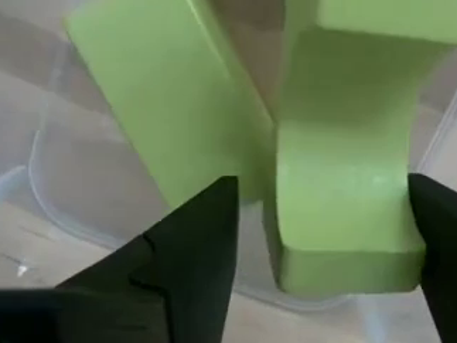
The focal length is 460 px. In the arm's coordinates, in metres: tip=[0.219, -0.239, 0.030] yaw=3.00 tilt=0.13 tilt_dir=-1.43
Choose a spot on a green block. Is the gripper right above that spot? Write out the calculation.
Green block: pixel (348, 143)
Going straight down, the gripper lands at: (327, 193)
Error right in the picture ~ 0.004 m
Error up in the picture ~ 0.016 m
Picture right, in the arm's axes = (cos(yaw), sin(yaw)) = (cos(3.00), sin(3.00)) = (-0.990, 0.141)
Picture up, in the arm's axes = (-sin(yaw), cos(yaw)) = (-0.141, -0.990)
Move = error right * picture right + error up * picture up = 0.004 * (-0.990, 0.141) + 0.016 * (-0.141, -0.990) = (-0.006, -0.015) m
New position = tip + move = (0.219, -0.239) + (-0.006, -0.015) = (0.213, -0.254) m
Distance to move = sqrt((-0.006)**2 + (-0.015)**2) = 0.016 m
Lined up (within 0.02 m)? 0.016 < 0.02, so yes
